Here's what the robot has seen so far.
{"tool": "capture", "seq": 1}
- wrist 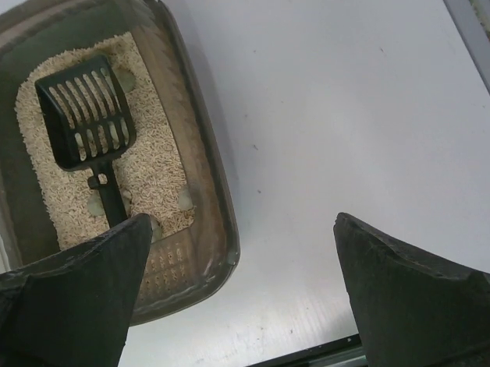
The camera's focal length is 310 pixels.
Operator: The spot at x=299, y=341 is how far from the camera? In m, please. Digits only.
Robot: 0.344
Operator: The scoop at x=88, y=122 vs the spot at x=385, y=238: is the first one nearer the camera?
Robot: no
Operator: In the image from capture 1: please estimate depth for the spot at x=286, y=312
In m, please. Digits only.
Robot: 0.348
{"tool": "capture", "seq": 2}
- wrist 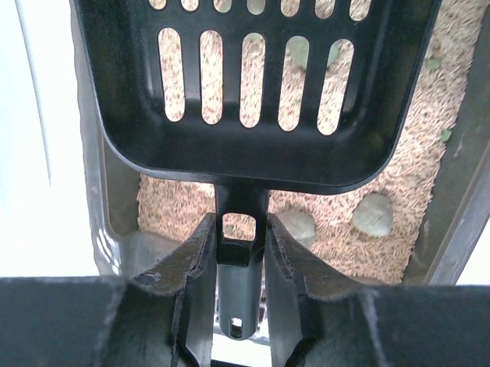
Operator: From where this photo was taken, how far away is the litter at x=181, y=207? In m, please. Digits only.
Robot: 0.262
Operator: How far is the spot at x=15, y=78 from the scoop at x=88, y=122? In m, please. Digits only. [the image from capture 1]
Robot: 0.114
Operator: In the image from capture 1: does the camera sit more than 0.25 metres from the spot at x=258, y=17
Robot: yes
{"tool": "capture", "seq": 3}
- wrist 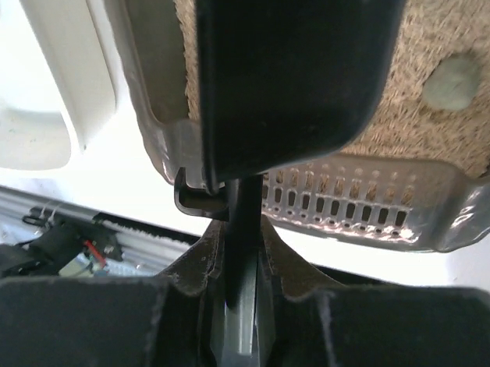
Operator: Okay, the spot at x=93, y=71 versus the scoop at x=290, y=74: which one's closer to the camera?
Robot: scoop at x=290, y=74
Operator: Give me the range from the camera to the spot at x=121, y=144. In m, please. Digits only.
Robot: 0.361
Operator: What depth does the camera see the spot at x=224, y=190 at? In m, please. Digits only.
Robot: 0.105
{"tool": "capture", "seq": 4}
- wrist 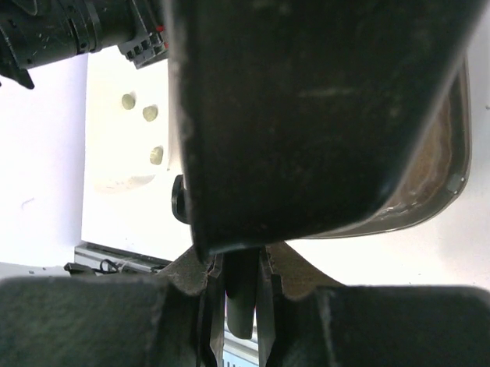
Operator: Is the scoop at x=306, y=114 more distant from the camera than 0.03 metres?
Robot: yes
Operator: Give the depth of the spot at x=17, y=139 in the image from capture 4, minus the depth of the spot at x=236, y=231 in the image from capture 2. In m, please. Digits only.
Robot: 0.467
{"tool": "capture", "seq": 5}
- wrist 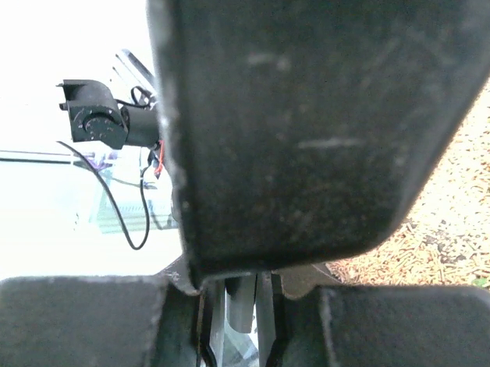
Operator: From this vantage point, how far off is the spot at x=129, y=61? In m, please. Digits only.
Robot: 0.624
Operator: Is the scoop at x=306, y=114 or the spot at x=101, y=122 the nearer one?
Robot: scoop at x=306, y=114
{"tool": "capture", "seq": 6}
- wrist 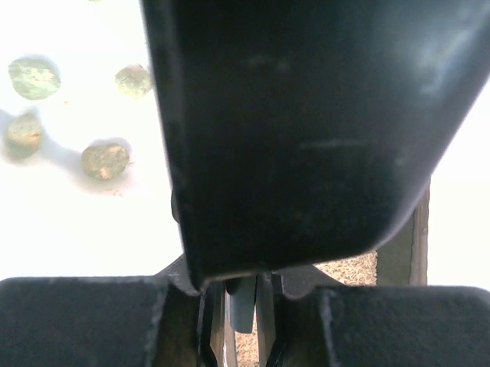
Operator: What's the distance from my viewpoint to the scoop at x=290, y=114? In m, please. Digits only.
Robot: 0.042
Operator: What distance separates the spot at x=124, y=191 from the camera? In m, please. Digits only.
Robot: 0.264
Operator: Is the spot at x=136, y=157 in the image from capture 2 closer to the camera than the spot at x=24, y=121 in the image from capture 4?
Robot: yes
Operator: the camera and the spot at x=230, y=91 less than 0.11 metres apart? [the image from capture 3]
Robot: yes
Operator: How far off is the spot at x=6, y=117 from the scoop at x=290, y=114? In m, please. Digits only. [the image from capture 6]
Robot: 0.264
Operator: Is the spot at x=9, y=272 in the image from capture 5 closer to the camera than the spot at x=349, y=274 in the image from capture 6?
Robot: no
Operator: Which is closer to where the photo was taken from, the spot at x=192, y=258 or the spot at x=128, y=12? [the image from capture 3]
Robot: spot at x=192, y=258
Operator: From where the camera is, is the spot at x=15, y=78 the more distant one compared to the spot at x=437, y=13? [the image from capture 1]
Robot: yes
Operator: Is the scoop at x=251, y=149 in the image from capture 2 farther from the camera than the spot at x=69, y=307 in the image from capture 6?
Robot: yes
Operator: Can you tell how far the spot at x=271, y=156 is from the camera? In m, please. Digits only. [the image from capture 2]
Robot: 0.117
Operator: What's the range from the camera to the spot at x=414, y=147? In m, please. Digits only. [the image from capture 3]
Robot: 0.204
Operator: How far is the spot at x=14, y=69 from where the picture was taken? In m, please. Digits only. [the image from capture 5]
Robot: 0.619
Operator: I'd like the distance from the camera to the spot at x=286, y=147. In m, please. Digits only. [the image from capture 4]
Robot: 0.051
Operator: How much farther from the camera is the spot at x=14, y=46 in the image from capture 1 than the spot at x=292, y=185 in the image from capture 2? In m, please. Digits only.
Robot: 0.227
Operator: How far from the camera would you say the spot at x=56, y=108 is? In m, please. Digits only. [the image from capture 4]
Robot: 0.788
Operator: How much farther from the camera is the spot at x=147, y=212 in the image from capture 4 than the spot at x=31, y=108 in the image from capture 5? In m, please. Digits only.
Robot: 0.201
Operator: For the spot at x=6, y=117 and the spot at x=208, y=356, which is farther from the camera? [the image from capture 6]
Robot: spot at x=6, y=117
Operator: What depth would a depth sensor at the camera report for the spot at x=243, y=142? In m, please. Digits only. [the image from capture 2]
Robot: 0.122
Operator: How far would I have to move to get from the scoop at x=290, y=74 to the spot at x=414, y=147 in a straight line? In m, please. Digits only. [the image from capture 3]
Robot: 0.172
